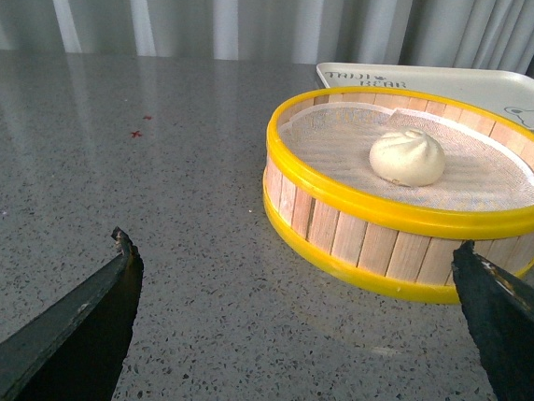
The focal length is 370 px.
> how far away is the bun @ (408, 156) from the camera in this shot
about 285 millimetres
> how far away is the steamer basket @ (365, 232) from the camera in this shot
about 221 millimetres
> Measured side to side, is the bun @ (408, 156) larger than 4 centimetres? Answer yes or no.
yes
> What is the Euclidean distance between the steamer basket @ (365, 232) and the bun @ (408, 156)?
about 96 millimetres
